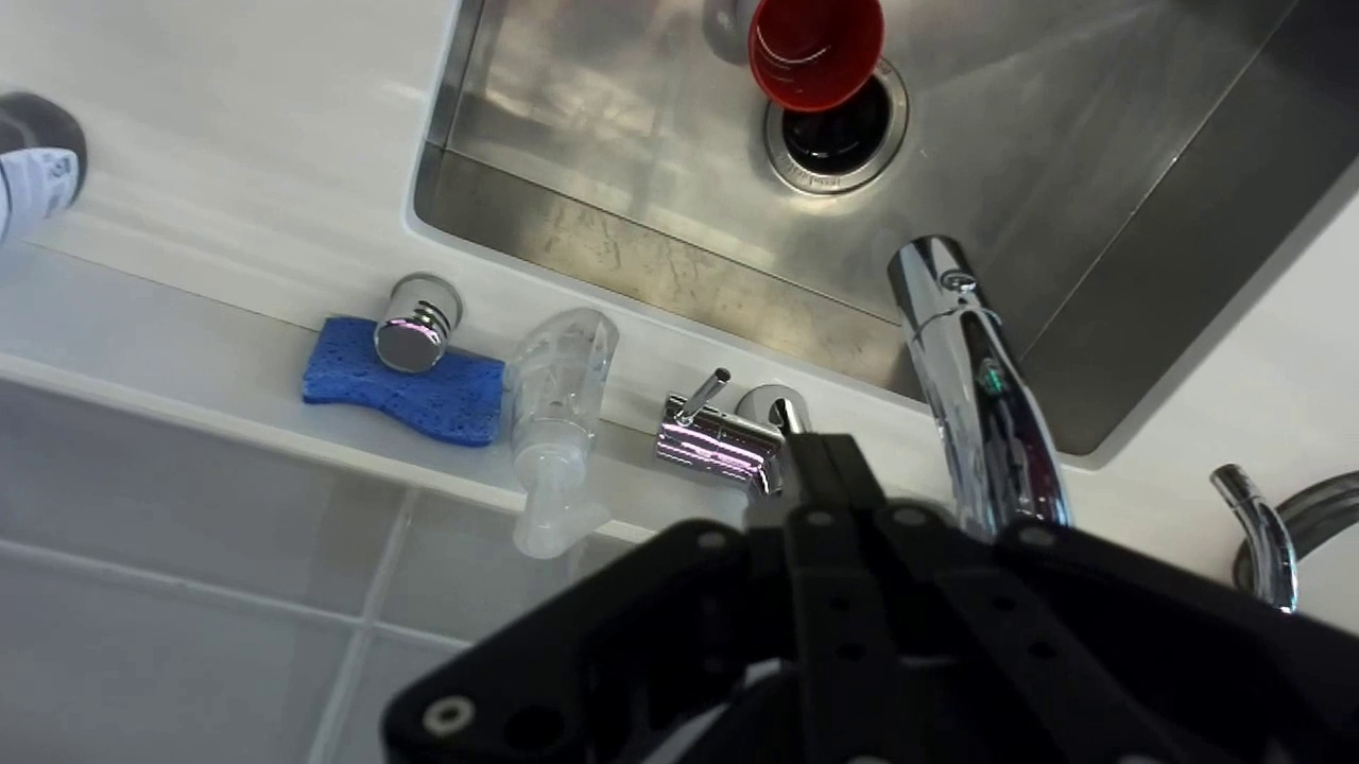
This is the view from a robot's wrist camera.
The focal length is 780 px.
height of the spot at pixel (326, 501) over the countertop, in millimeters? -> Approximately 135 mm.
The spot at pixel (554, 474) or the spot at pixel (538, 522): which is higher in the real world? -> The spot at pixel (538, 522).
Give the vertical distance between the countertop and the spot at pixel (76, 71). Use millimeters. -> Approximately 0 mm.
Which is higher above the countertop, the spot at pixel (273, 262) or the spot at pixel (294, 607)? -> The spot at pixel (294, 607).
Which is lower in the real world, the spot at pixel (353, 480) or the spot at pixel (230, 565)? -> The spot at pixel (353, 480).
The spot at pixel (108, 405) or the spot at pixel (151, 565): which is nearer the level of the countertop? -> The spot at pixel (108, 405).
